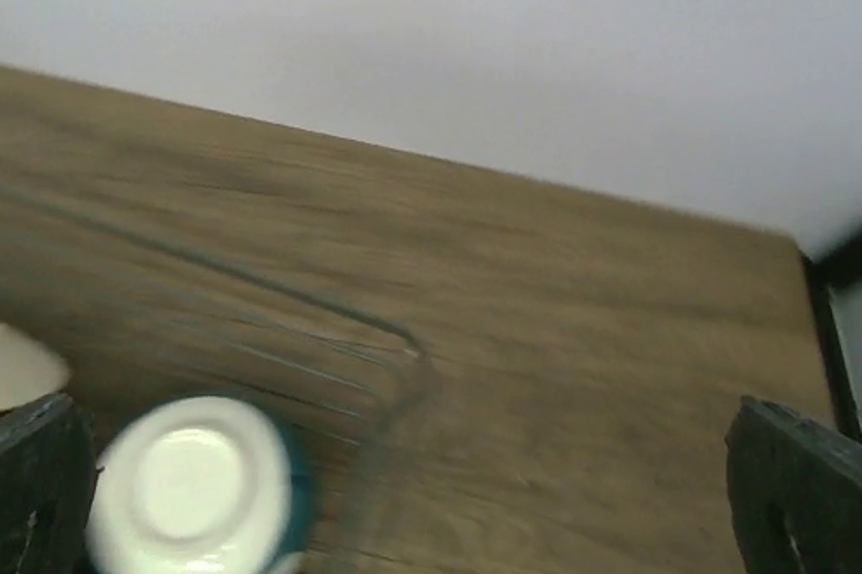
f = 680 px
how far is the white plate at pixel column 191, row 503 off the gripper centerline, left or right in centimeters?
10 cm to the left.
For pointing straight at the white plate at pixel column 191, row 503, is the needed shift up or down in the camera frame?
Down.
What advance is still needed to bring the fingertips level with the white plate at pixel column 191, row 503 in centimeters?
15 cm.
